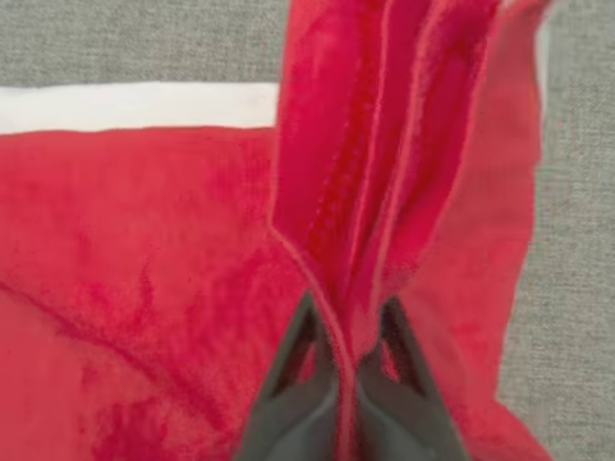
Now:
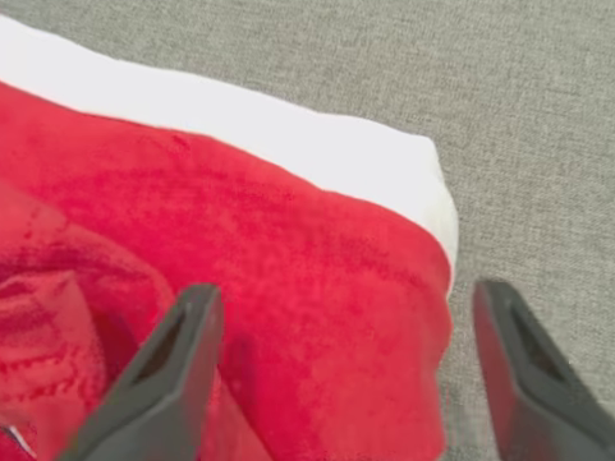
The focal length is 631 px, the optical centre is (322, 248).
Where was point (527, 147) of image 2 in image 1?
out of view
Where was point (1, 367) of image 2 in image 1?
moved
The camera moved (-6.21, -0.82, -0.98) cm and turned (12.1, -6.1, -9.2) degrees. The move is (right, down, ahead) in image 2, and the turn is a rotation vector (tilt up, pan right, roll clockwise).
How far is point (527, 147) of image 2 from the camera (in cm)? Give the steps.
In image 1: out of view, so can't triangulate
Depth by eye ≈ 21.0 cm
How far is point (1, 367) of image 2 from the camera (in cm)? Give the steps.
In image 1: it moved, so can't triangulate
Depth by eye ≈ 10.6 cm
